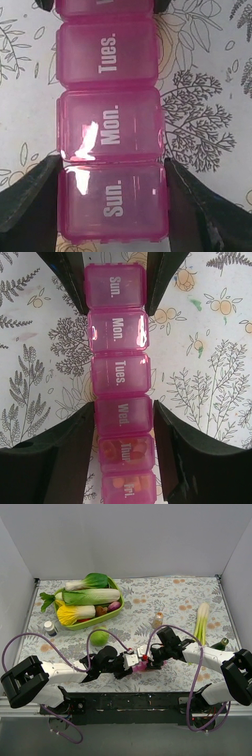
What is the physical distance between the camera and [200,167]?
0.562 ft

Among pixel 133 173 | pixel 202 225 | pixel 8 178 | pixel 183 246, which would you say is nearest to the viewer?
pixel 202 225

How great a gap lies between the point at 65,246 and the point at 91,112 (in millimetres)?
73

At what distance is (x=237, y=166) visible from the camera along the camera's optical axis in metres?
0.17

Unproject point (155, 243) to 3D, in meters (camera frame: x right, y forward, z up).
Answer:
(0.013, 0.169, -0.054)

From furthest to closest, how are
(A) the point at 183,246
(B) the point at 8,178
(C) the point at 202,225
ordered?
(B) the point at 8,178
(A) the point at 183,246
(C) the point at 202,225

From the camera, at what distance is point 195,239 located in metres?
0.09

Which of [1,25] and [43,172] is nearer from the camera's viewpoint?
[43,172]

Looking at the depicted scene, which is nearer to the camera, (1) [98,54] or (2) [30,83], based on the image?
(1) [98,54]

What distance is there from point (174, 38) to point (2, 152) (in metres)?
0.10

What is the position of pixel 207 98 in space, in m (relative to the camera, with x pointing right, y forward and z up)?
(0.038, 0.174, 0.013)

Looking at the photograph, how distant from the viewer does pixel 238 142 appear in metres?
0.17

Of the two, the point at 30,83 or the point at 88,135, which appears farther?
the point at 30,83

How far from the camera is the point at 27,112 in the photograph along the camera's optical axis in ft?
0.59

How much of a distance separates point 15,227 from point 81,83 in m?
0.07

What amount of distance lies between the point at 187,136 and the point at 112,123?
0.05 metres

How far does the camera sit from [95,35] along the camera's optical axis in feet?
0.46

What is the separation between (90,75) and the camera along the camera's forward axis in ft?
0.45

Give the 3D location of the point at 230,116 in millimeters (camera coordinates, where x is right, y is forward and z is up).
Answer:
(49, 172, 4)

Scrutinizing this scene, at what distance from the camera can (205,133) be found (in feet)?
0.57

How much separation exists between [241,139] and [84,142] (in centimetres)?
7.8

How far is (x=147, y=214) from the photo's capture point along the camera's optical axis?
0.13 meters

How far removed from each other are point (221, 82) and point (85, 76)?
7.0cm
